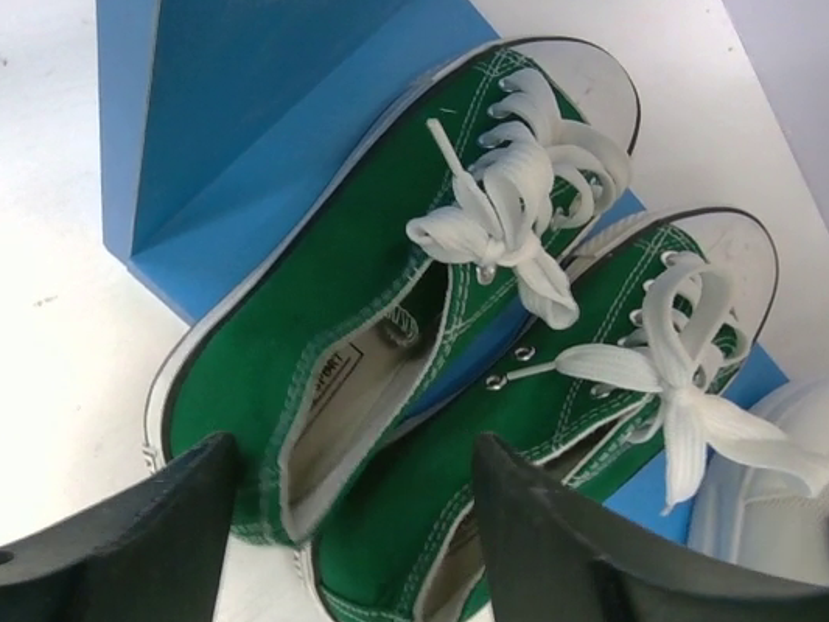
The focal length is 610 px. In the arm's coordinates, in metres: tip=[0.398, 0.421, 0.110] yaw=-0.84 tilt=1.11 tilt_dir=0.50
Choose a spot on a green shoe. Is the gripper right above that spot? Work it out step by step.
Green shoe: pixel (308, 363)
Where the gripper would land: (328, 449)
Gap right in the image ≈ -0.008 m
Gap up in the image ≈ 0.022 m
Image right, in the arm's axes = (cos(yaw), sin(yaw)) = (cos(-0.84), sin(-0.84)) = (0.667, -0.745)
Image up, in the arm's axes = (-sin(yaw), cos(yaw)) = (0.745, 0.667)
Move = gap right × image right + gap up × image up = -0.008 × (0.667, -0.745) + 0.022 × (0.745, 0.667) = (0.011, 0.021) m
New position = tip + move = (0.398, 0.421) + (0.011, 0.021) = (0.409, 0.442) m
Distance to move = √(0.011² + 0.021²) = 0.024 m
Lined up (within 0.02 m)? 0.024 ≥ 0.02, so no
